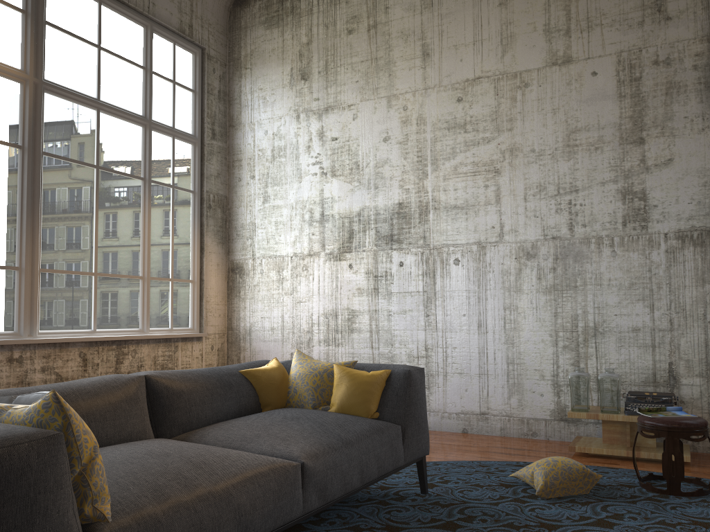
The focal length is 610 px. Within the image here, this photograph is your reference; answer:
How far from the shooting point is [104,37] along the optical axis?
6.05 m

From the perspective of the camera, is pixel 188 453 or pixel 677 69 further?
pixel 677 69

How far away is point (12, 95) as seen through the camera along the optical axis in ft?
17.0

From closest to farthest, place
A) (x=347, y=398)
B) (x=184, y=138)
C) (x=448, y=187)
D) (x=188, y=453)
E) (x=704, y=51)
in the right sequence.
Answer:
(x=188, y=453)
(x=347, y=398)
(x=704, y=51)
(x=448, y=187)
(x=184, y=138)

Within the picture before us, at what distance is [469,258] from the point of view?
20.0 feet

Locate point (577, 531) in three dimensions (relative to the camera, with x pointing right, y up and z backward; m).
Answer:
(1.17, -1.29, -3.23)

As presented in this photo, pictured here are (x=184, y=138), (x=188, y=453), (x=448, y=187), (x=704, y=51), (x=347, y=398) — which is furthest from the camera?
(x=184, y=138)

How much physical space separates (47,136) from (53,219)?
0.74 m

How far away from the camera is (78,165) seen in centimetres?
574

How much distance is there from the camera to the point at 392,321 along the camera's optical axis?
6446 millimetres

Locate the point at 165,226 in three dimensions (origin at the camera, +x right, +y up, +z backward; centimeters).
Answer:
(-207, 65, -671)

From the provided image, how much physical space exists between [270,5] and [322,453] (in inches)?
243

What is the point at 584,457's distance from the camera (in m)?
4.96

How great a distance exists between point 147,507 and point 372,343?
4.61 meters

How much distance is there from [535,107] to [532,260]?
1471 mm

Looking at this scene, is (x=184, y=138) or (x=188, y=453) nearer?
(x=188, y=453)

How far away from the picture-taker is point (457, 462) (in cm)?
480

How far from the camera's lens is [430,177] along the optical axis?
6320 millimetres

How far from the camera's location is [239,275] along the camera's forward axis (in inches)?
292

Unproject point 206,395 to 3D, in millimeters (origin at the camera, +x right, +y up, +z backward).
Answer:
(-825, -611, -3408)

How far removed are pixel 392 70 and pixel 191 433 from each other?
4.77 meters

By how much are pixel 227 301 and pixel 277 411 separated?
13.8 ft

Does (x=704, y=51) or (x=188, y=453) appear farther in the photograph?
(x=704, y=51)
